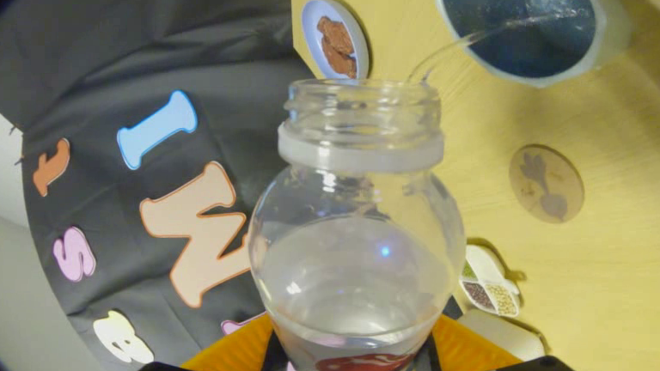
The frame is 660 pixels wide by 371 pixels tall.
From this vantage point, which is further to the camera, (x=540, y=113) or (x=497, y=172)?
(x=497, y=172)

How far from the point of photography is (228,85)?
0.742 m

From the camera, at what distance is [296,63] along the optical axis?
751mm

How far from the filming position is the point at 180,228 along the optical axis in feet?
2.204

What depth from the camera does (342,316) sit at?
6.7 centimetres

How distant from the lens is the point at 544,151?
197 millimetres

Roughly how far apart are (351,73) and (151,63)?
0.805m

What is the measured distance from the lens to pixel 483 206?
325mm

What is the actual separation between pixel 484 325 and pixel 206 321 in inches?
26.51

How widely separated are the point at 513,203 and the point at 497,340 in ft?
0.795

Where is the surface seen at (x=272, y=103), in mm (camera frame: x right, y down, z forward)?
(-159, -258, 734)

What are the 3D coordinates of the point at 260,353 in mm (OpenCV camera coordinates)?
(-29, 74, 88)

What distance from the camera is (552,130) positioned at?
17.9 centimetres

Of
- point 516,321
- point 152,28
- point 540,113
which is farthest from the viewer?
point 152,28

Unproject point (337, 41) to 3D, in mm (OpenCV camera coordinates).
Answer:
(6, -263, 394)

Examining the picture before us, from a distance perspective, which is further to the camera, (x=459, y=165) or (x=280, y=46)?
(x=280, y=46)

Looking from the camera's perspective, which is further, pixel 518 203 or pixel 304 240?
pixel 518 203

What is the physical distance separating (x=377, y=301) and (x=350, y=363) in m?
0.037

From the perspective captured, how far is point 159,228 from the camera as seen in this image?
670 millimetres

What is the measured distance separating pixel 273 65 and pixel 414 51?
0.581 metres

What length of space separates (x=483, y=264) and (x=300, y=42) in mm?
644

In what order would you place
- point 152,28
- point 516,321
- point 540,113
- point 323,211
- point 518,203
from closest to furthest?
point 323,211 < point 540,113 < point 518,203 < point 516,321 < point 152,28

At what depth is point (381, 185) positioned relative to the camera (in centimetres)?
6.7
